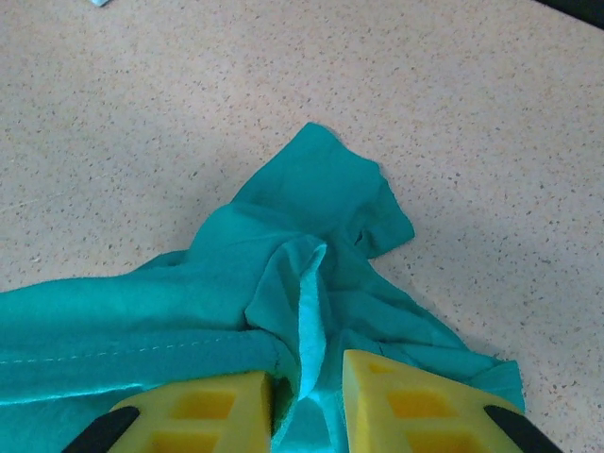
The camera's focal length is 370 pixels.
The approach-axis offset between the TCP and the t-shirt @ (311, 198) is 25.3 cm.
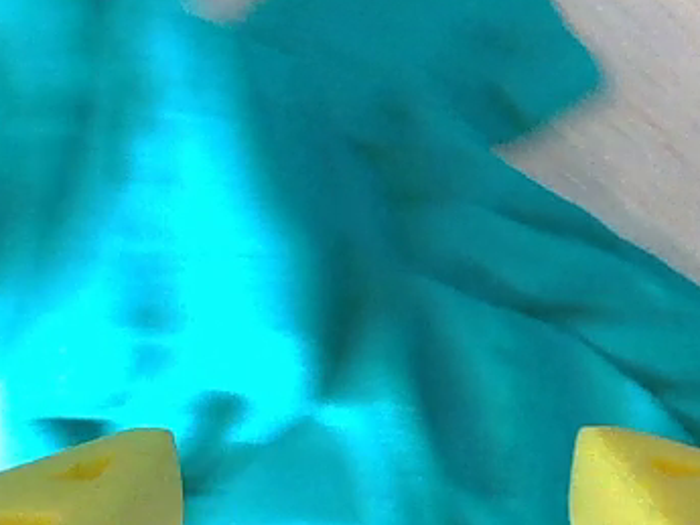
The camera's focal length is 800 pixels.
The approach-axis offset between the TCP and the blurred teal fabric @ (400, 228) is 14.8 cm.
